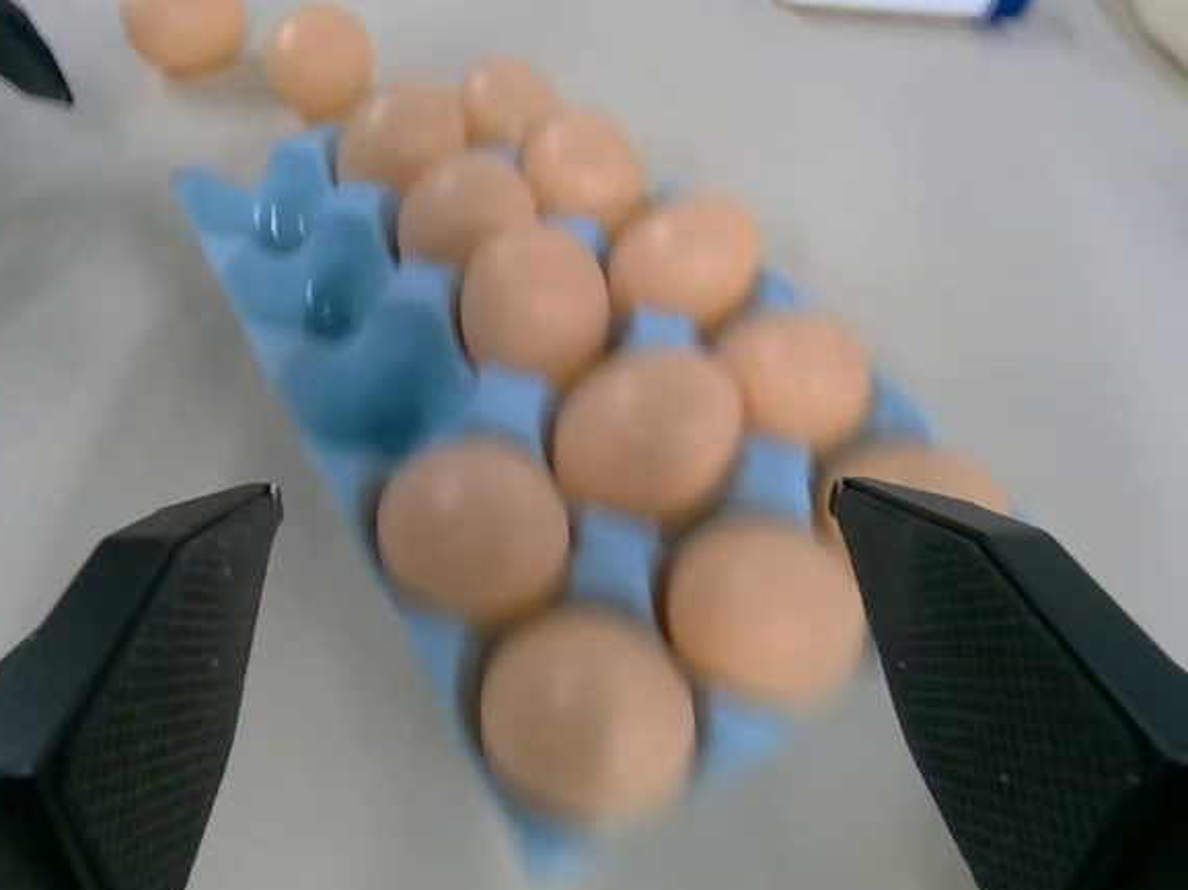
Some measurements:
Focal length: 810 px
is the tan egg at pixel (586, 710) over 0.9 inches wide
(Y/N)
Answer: Y.
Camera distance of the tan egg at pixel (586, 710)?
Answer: 5.8 inches.
